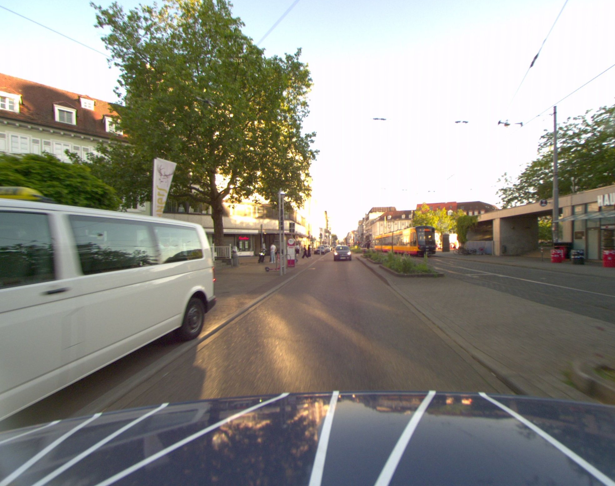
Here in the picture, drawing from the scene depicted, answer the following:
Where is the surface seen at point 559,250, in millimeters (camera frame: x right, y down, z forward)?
(16451, 524, 16842)

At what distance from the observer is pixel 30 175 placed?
26.9 ft

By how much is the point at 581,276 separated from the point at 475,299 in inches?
312

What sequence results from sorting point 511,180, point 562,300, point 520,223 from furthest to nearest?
point 511,180 > point 520,223 > point 562,300

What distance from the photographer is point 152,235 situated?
414 centimetres

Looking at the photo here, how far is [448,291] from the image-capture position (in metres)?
8.57

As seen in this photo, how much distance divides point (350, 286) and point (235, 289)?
428cm

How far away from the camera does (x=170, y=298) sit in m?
4.21

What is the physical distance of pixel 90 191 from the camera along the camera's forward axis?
29.8ft

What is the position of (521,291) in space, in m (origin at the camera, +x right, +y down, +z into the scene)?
(6.61, 1.50, 8.08)

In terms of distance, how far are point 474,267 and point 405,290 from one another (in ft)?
29.6

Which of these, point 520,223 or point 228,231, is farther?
point 228,231

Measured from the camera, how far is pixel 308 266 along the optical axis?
21553mm

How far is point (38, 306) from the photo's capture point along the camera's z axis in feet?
8.30

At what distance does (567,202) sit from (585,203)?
1.75 m

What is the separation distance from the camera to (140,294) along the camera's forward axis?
364 centimetres

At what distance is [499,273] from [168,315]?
1419 cm

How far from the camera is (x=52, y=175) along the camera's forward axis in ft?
28.0

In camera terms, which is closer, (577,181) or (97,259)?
(97,259)

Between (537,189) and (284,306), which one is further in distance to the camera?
(537,189)

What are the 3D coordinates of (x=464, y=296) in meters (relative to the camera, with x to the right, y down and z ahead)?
(4.53, 1.53, 7.68)

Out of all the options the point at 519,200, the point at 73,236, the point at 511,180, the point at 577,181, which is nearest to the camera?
the point at 73,236

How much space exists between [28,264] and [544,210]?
2854 cm
